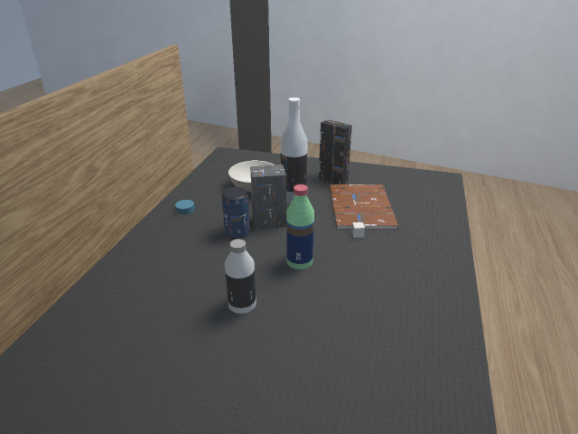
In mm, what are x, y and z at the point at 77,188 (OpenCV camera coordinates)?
(-545, -73, 1152)

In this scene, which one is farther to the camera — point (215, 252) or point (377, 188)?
point (377, 188)

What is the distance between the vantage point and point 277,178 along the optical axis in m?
1.135

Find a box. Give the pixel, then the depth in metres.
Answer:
(268, 196), 1.158 metres

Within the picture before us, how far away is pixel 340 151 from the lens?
4.462ft

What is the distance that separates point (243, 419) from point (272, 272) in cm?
38.1

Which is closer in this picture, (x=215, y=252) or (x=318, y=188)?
(x=215, y=252)

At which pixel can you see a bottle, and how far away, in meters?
[293, 150], 1.233 meters

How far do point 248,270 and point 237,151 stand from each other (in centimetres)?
85.2

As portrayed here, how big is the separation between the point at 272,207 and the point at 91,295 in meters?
0.477

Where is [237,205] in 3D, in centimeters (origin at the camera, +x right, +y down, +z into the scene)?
(-12.9, -2.8, 111.2)

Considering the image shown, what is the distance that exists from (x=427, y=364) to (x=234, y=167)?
0.847 metres

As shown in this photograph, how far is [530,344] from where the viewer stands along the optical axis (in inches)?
79.54

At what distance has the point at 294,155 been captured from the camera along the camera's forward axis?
4.073 feet

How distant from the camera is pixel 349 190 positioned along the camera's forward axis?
53.96 inches

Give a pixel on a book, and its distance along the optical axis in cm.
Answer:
(362,207), 128.2 cm

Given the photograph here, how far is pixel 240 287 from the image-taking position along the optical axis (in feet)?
2.941

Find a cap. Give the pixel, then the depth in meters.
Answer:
[184, 207], 1.266 meters

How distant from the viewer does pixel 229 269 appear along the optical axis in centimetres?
88.0

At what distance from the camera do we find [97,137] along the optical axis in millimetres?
1200

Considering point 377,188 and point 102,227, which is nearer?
point 102,227
